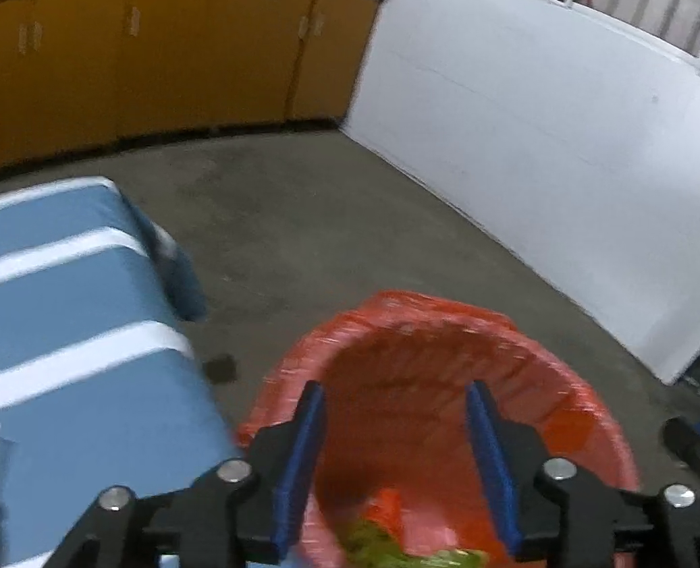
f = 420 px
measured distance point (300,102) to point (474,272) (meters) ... 1.17
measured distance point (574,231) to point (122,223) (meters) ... 1.37
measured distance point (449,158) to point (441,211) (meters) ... 0.23
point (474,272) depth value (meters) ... 1.35
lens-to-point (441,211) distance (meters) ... 1.65
